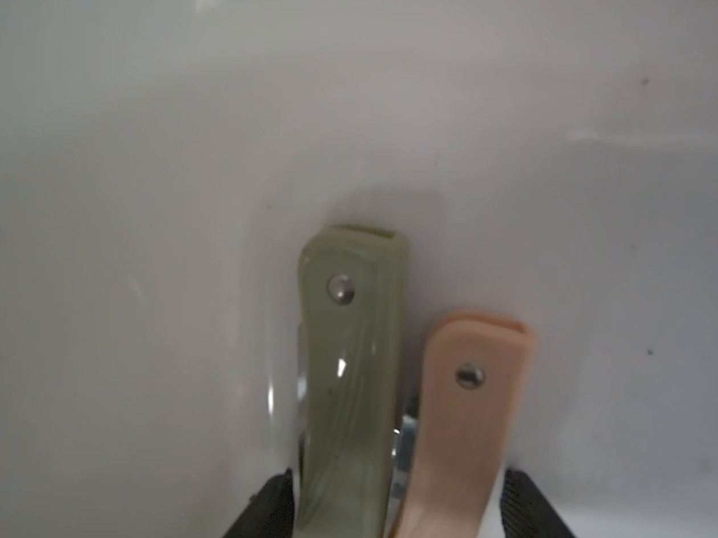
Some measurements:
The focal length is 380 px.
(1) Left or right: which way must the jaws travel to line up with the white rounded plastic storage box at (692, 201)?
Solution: Relative to my fingers, the white rounded plastic storage box at (692, 201) is on my right.
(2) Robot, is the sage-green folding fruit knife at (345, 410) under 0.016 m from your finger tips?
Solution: no
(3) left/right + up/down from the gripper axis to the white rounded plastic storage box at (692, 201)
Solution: Aligning the claw with the white rounded plastic storage box at (692, 201) in the tool frame takes 2.2 in to the right and 2.6 in up.
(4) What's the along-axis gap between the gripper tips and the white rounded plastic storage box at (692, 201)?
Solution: The white rounded plastic storage box at (692, 201) lies ahead of the gripper tips, along the gripper axis, by 0.4 in.
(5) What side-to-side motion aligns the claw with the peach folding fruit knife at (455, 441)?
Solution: In the left-right direction, the peach folding fruit knife at (455, 441) is displaced from the claw by 0.5 in to the right.
